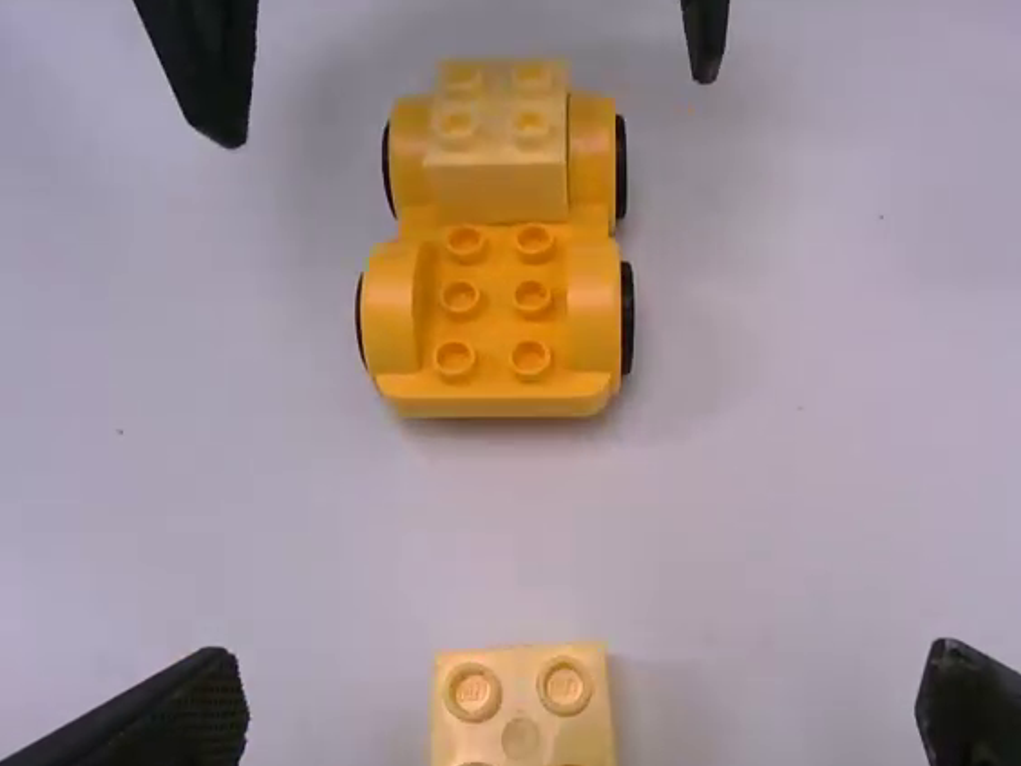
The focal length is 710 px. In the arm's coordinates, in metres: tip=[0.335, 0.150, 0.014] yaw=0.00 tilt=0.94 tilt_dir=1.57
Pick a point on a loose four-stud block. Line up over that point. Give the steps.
Loose four-stud block: at (524, 754)
Where the gripper would land: (582, 710)
Error right in the image ≈ -0.010 m
Error up in the image ≈ -0.007 m
Image right, in the arm's axes = (cos(yaw), sin(yaw)) = (cos(0.00), sin(0.00)) = (1.000, 0.000)
Image up, in the arm's axes = (-sin(yaw), cos(yaw)) = (0.000, 1.000)
Move = error right × image right + error up × image up = -0.010 × (1.000, 0.000) + (-0.007) × (0.000, 1.000) = (-0.010, -0.007) m
Goal = tip + move = (0.335, 0.150) + (-0.010, -0.007) = (0.325, 0.143) m
Length of the move = √((-0.010)² + (-0.007)²) = 0.012 m
Lined up to begin with (within 0.02 m)? 0.012 < 0.02, so yes
